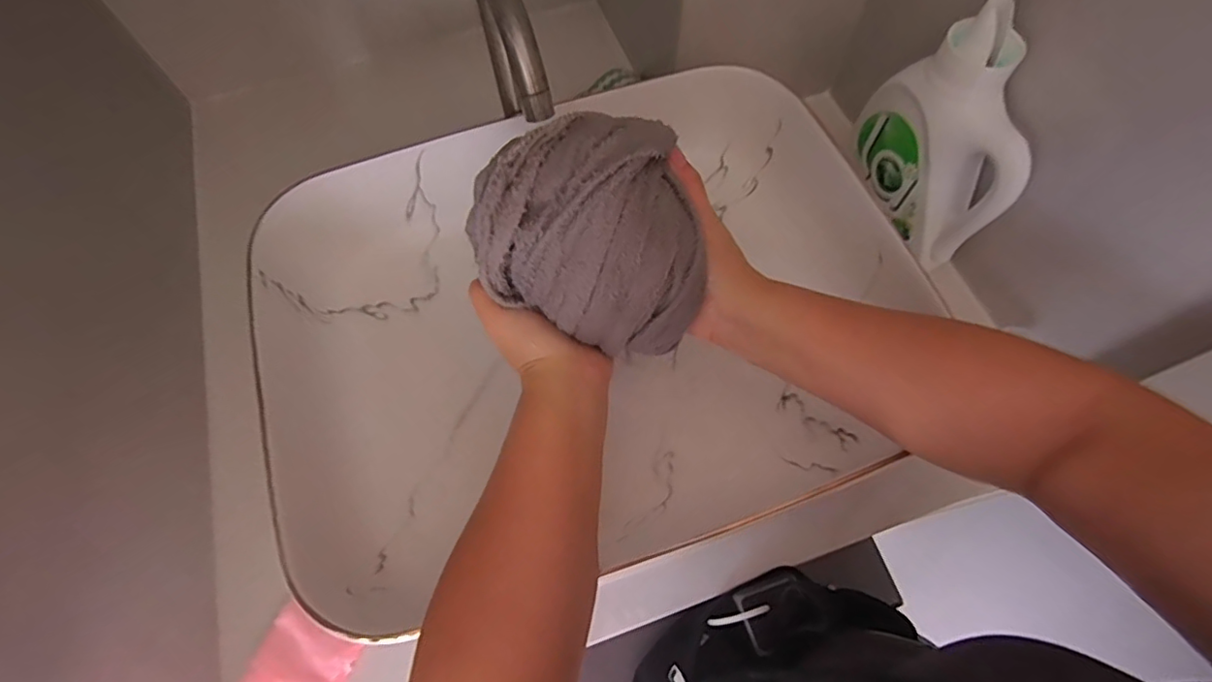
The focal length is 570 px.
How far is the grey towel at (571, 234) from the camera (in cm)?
36.1
